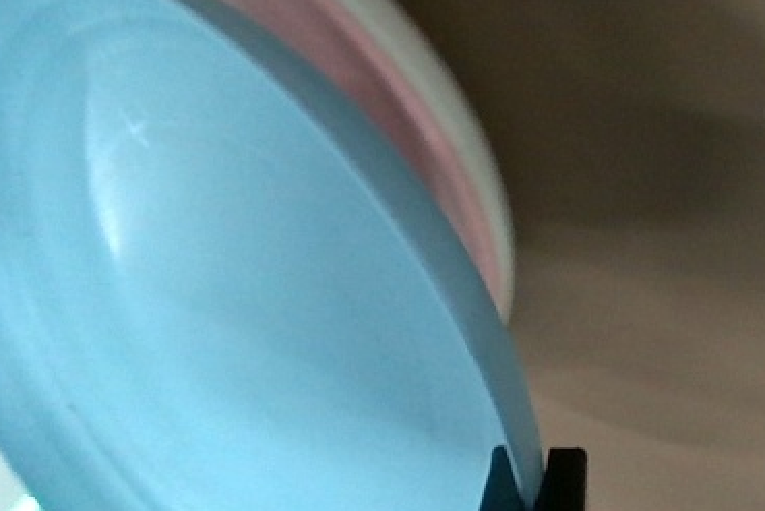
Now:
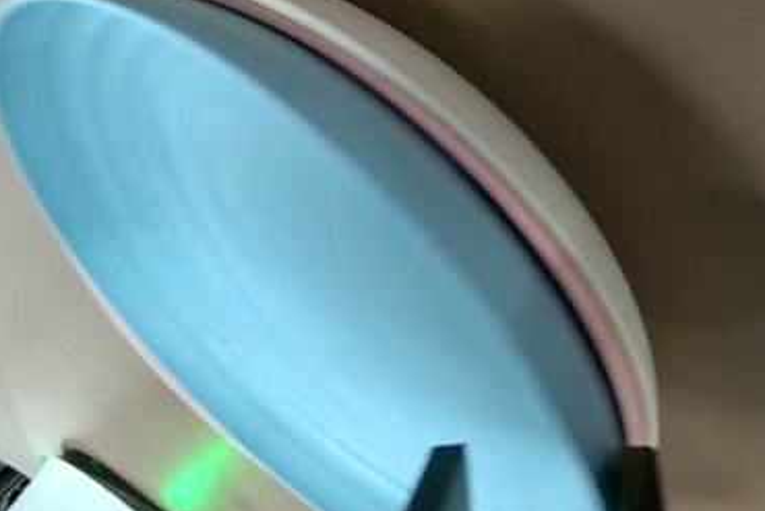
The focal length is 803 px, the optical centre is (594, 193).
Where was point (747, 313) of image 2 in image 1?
[591, 150]
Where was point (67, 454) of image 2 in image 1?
out of view
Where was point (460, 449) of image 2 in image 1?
on the gripper
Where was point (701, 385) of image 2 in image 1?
[562, 229]
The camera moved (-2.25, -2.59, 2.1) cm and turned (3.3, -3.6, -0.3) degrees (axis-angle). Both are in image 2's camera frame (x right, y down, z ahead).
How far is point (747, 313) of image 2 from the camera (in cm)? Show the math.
Same point in image 1: (591, 150)
Lens distortion: small
Without the rotation = (591, 150) rotated by (-3.3, 3.6, 0.3) degrees = (642, 196)
Disparity in y = 196 - 313 = -117 px
Pixels from centre = 196 - 193 = 3 px
Depth = (focal length * move down - pixels from centre * move ahead) / disparity = (803 * (-2.59) - 3 * 2.1) / (-117) = (-2079.77 - 6.3) / (-117) = -2086.07 / (-117) = 17.8 cm
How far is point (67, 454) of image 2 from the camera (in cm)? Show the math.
Same point in image 1: out of view, so can't triangulate
Depth by eye ≈ 72.6 cm
